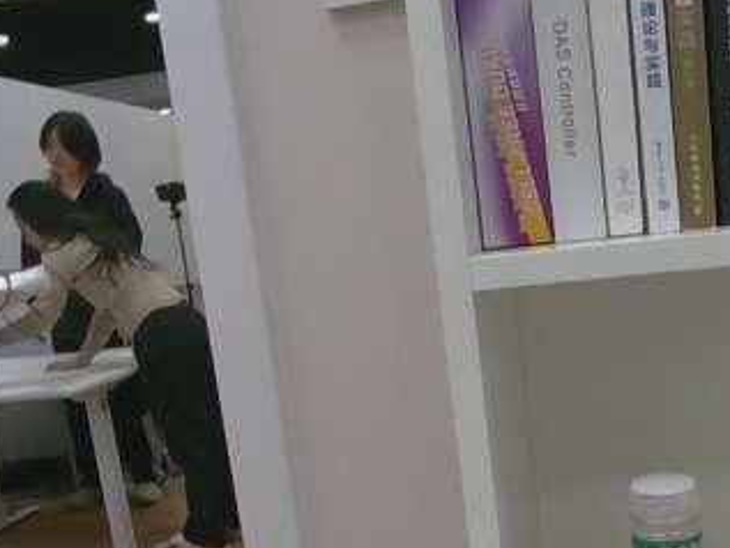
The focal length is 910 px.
### Depth of point column 482, row 367 from the viewer?
approximately 0.498 meters

### Find the distance between point column 84, row 530 and point column 118, row 162.
approximately 2.486 meters

### What distance separates point column 496, row 309 from the camera?
approximately 0.584 meters

### Taking point column 84, row 530 as the reference, how far behind it is point column 118, row 162 in depth?
approximately 1.778 meters

### What depth would a depth sensor at the camera report for point column 150, row 171?
approximately 6.067 meters

### Looking at this photo, what's the depth of point column 344, row 35?
approximately 0.748 meters

### distance camera point column 335, row 355
approximately 0.774 meters

